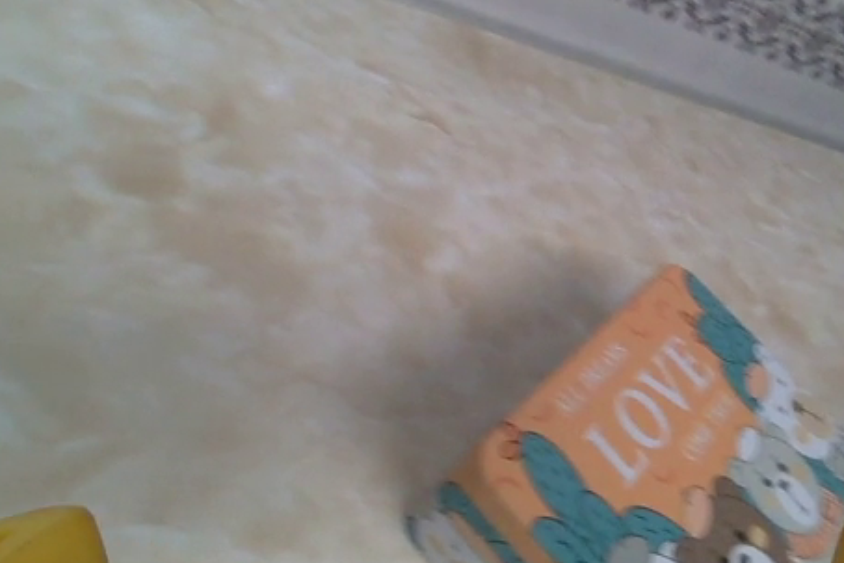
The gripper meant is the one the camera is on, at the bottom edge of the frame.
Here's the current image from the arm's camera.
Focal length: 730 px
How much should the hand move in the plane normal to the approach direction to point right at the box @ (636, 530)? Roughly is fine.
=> right by 6 centimetres / down by 12 centimetres
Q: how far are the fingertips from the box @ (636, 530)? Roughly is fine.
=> approximately 19 centimetres
